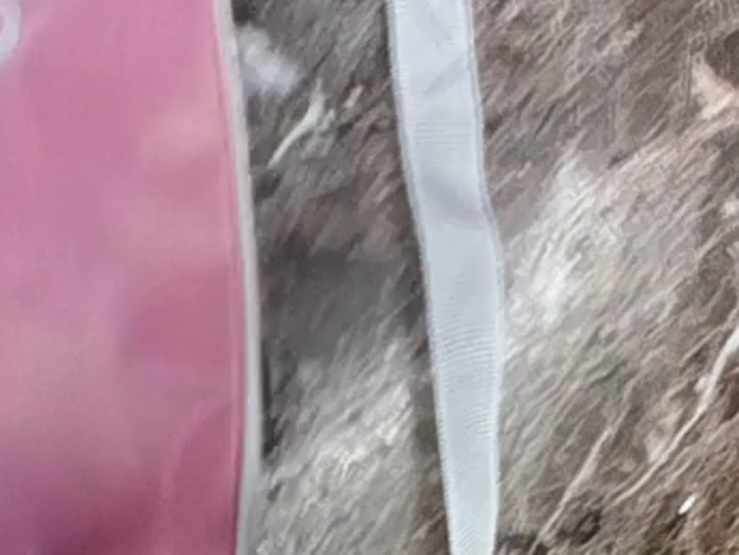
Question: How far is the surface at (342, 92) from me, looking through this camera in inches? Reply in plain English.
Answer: The depth of the surface at (342, 92) is 5.8 in.

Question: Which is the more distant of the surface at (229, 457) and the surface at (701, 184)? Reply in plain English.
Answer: Of the surface at (229, 457) and the surface at (701, 184), the one sitting further away is the surface at (701, 184).

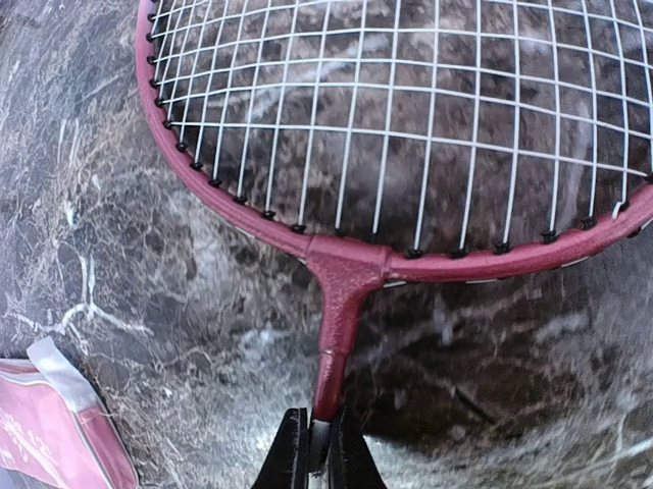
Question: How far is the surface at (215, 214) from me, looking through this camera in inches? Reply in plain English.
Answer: The depth of the surface at (215, 214) is 4.2 in.

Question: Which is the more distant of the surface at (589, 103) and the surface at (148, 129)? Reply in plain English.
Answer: Of the surface at (589, 103) and the surface at (148, 129), the one sitting further away is the surface at (148, 129).

